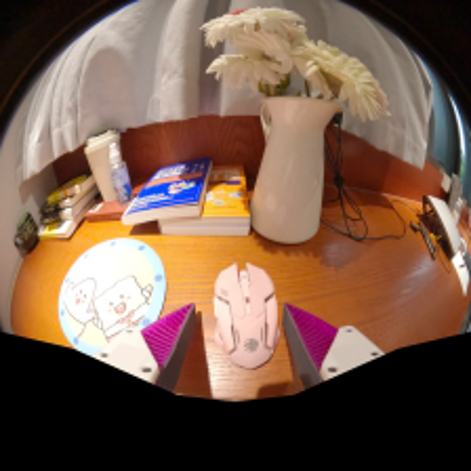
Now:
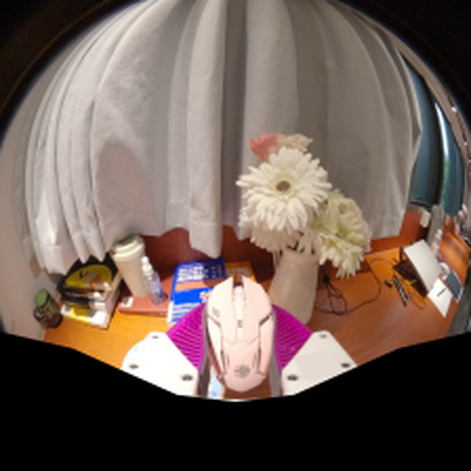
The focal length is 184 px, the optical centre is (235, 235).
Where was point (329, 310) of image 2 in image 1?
[343, 231]
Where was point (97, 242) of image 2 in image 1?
[71, 133]
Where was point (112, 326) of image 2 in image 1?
[76, 236]
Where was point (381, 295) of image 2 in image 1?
[407, 236]
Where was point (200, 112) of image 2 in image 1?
[179, 9]
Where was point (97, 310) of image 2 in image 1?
[66, 219]
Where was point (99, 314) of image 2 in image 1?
[66, 223]
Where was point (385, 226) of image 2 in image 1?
[408, 148]
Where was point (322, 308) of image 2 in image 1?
[335, 227]
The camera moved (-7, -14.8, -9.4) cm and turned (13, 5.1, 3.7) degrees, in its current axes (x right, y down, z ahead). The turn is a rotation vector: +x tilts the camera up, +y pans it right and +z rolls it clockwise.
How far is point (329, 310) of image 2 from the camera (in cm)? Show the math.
Same point in image 1: (343, 231)
Lens distortion: too large to triangulate
Estimated depth ≈ 41.7 cm
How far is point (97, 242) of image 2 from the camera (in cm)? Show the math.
Same point in image 1: (71, 133)
Lens distortion: too large to triangulate
Estimated depth ≈ 29.2 cm
